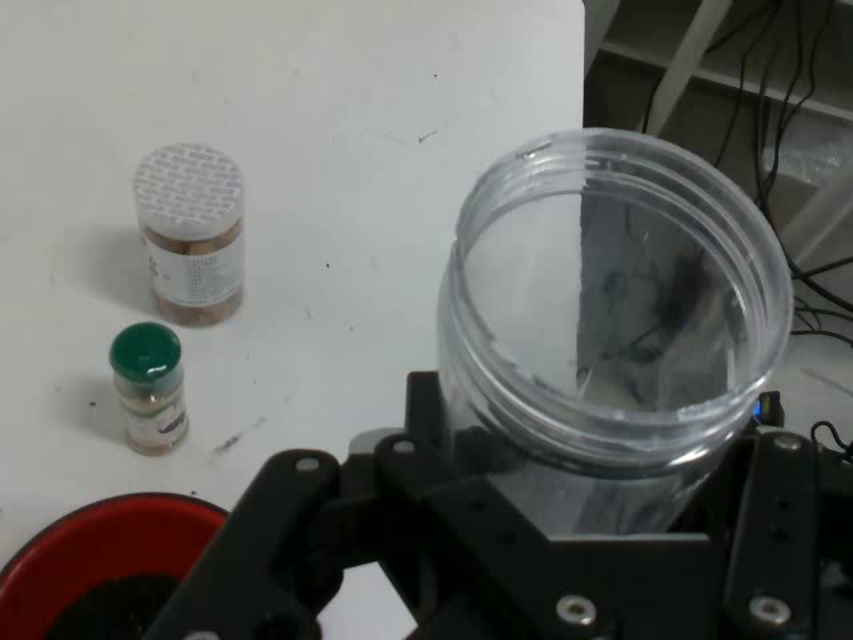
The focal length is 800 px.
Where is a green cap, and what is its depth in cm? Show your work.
Location: (147, 350)
Endpoints: (145, 323), (145, 382)
Apparent size = 382 - 323 = 59 px
Real size ≈ 3.4 cm
Distance = focal length × real size / apparent size = 800 × 3.4 / 59 = 46.1 cm
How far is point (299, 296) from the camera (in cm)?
59.8
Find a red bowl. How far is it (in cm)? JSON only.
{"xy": [123, 536], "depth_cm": 45.2}
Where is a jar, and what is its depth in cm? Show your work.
Location: (188, 186)
Endpoints: (142, 236), (242, 234)
Apparent size = √((242 - 142)² + (236 - 234)²) = 100 px
Real size ≈ 5.9 cm
Distance = focal length × real size / apparent size = 800 × 5.9 / 100 = 47.2 cm
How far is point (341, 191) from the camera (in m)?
0.655
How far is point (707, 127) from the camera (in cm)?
160.0
